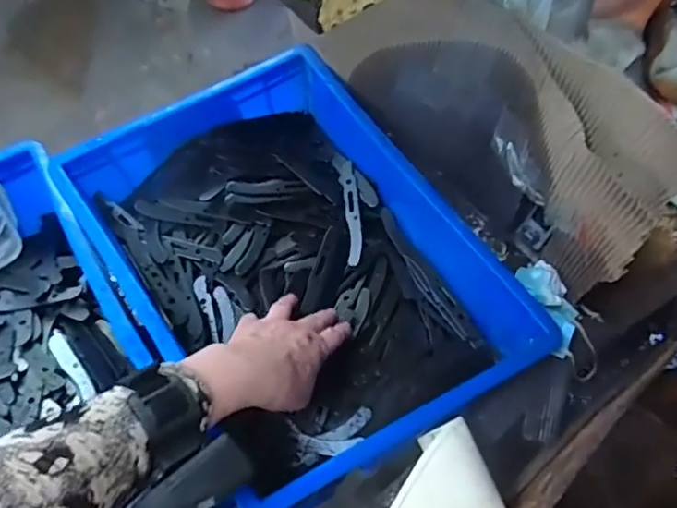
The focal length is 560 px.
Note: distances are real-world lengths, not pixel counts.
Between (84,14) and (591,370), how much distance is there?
171.3cm

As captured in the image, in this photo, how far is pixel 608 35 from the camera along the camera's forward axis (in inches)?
15.74

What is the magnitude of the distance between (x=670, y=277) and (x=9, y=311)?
604mm

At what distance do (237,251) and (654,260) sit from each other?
1.279ft

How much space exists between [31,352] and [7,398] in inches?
1.78

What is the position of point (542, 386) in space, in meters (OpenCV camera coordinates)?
(0.188, 0.122, 0.518)

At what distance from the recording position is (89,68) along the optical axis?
63.85 inches

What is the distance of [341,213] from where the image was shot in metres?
0.62

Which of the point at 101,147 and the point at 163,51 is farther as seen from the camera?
the point at 163,51

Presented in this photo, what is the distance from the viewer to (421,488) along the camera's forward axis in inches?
15.22

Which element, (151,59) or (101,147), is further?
(151,59)

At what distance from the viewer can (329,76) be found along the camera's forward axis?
23.63 inches

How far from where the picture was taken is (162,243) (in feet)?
1.91

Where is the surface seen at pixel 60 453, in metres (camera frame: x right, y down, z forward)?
(-0.149, 0.107, 0.301)

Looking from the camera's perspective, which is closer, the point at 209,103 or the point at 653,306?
the point at 653,306

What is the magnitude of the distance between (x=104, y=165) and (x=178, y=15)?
1.28 meters

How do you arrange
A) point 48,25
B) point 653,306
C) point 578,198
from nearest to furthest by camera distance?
point 578,198
point 653,306
point 48,25

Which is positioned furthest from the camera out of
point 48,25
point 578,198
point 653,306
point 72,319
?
point 48,25

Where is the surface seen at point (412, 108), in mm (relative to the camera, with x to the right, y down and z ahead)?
(74, -145, 561)

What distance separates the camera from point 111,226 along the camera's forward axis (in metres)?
0.60

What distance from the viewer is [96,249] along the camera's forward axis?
51.5 centimetres

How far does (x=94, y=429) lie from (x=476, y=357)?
356mm

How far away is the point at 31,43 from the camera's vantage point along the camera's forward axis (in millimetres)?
1614
